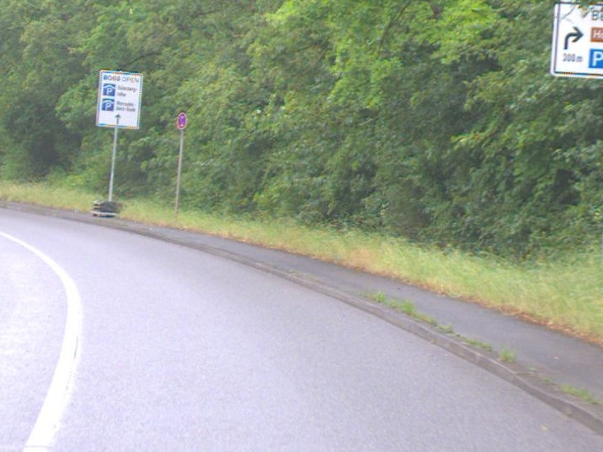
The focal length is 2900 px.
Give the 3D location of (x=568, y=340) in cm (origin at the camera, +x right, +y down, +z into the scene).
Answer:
(239, 102, 2589)

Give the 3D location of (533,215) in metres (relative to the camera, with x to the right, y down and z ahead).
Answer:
(3.53, -0.17, 44.06)

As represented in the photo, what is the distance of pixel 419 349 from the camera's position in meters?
25.6

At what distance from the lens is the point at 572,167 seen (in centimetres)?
4132

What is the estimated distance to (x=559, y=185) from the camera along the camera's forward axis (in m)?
44.4

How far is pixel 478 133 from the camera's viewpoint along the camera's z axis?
46.0 meters

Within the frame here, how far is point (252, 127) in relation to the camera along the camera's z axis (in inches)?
2999

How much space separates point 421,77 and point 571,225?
5.11 meters

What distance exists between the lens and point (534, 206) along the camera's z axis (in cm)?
4408

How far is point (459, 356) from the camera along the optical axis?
82.0ft

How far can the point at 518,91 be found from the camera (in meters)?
41.7

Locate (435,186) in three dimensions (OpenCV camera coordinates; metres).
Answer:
(2.50, -0.74, 53.94)

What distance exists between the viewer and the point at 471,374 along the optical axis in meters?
22.9
